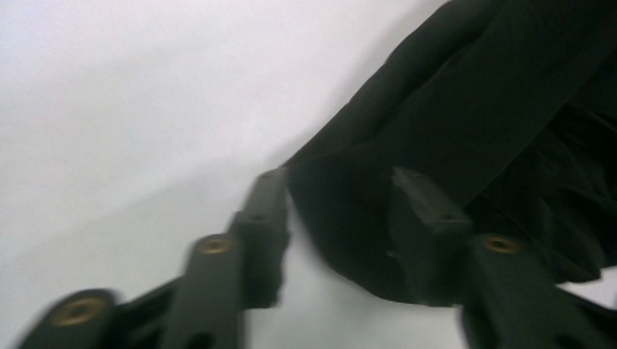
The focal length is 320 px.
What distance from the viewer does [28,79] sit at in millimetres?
124

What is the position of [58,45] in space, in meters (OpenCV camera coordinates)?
(-0.106, -0.055, 0.133)

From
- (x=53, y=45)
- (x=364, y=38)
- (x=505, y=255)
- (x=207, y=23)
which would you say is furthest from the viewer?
(x=364, y=38)

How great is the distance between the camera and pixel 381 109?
16.0cm

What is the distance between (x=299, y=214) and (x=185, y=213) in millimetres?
44

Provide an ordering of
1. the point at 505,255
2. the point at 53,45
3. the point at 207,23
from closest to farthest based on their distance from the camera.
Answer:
1. the point at 505,255
2. the point at 53,45
3. the point at 207,23

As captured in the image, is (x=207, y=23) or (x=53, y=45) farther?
(x=207, y=23)

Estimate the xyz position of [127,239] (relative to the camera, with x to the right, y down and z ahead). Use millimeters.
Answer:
(-65, 23, 112)

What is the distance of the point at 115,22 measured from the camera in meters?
0.15

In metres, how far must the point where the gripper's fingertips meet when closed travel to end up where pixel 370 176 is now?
0.03

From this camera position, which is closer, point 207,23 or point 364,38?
point 207,23

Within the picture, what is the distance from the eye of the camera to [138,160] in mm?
124

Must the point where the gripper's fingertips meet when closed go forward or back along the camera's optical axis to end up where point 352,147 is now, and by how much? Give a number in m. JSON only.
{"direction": "forward", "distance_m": 0.027}

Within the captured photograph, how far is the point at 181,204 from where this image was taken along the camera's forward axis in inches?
4.84

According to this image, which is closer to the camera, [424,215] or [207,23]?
[424,215]

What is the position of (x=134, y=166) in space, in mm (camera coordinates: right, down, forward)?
(-68, -3, 123)

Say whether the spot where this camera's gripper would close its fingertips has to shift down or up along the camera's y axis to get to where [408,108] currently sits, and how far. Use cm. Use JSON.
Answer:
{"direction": "up", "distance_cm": 4.2}

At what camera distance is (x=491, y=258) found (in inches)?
2.54

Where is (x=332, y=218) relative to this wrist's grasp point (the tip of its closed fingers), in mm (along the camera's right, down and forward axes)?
(0, 10, 10)

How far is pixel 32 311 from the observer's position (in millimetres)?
96

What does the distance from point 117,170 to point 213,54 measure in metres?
0.07

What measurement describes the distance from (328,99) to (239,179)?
0.222ft

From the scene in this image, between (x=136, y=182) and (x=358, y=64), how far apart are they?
0.448 feet

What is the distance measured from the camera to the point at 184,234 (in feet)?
0.39

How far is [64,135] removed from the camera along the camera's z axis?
0.12m

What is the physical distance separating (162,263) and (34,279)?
0.121 feet

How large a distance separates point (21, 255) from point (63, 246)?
11mm
